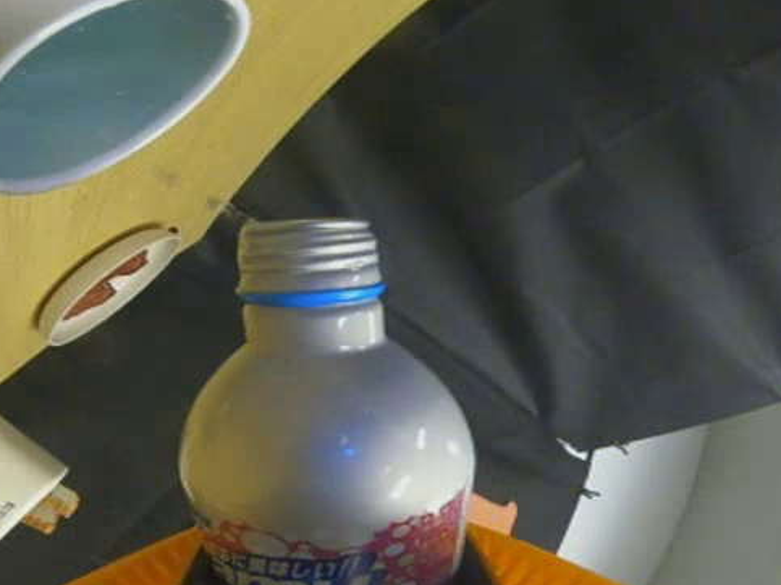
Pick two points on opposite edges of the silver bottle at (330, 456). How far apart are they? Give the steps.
Real size: about 6.1 cm
Edge pixels: (185, 427), (472, 485)
Size in the image = sqrt((472 - 185)^2 + (485 - 427)^2) = 293 px
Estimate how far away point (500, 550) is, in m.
0.121
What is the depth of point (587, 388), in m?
1.012
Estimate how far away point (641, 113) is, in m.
0.575
